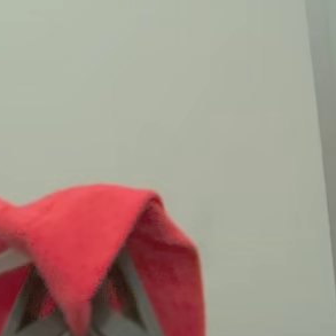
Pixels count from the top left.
Distance of the point at (x=301, y=267) from the lens (centimeters)? Number only.
72.4
Let me know the depth of the point at (x=217, y=51). I need it in centimeters. Number only.
71.4
Need depth of the point at (x=266, y=15) from the camera. I need it in centimeters. Number only.
69.1
